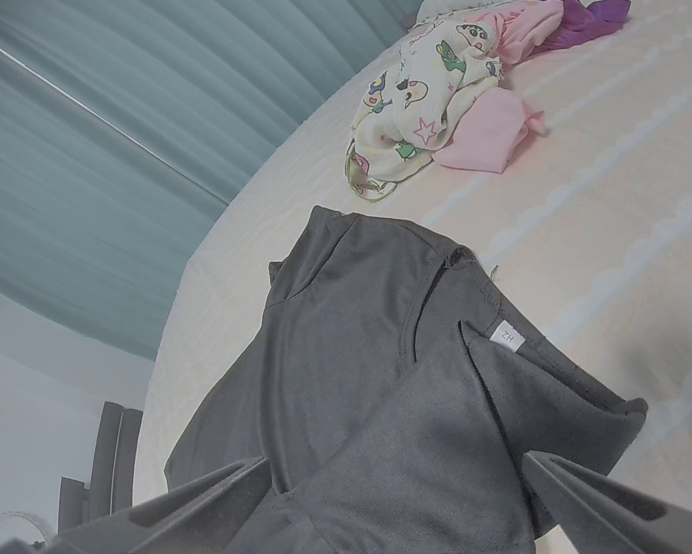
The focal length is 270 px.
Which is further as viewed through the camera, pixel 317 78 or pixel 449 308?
pixel 317 78

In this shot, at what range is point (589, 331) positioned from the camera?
0.113m

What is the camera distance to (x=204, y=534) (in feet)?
0.159

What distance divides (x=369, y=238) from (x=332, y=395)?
154mm

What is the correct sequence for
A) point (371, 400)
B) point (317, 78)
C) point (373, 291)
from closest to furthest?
point (371, 400) → point (373, 291) → point (317, 78)

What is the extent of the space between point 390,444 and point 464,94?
1.043 ft

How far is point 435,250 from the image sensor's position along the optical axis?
21.4 centimetres

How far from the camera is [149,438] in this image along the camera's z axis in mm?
609

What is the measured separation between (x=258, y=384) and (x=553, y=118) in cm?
41.7

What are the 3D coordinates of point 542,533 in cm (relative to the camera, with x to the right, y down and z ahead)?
(8.8, 11.6, 7.1)

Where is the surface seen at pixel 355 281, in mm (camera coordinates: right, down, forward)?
(9, 5, 270)

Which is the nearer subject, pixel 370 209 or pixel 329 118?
pixel 370 209

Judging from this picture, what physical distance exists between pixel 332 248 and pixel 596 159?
10.23 inches

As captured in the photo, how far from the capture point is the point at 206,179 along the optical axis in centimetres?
145.8

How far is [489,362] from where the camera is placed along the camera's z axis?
0.468 feet

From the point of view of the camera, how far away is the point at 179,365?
2.041 ft

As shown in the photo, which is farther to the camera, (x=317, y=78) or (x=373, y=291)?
(x=317, y=78)

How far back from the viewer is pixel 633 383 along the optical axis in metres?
0.083

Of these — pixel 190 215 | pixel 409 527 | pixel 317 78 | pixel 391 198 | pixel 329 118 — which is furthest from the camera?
pixel 190 215

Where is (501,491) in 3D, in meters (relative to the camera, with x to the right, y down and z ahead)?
(0.076, 0.106, 0.097)

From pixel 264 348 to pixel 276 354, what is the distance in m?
0.021

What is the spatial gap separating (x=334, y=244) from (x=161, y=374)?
0.817 m

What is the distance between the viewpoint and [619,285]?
11.1cm
